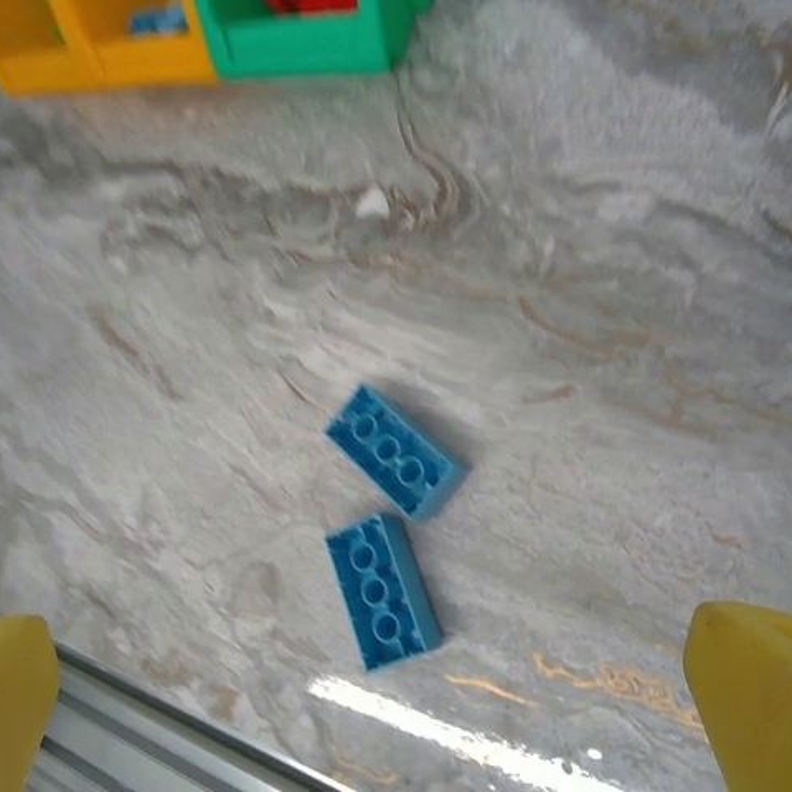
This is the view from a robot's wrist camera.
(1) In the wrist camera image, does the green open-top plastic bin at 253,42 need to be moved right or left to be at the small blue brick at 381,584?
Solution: right
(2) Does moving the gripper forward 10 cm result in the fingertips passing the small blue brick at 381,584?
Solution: no
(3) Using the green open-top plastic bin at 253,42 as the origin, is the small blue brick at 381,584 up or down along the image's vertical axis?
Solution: down
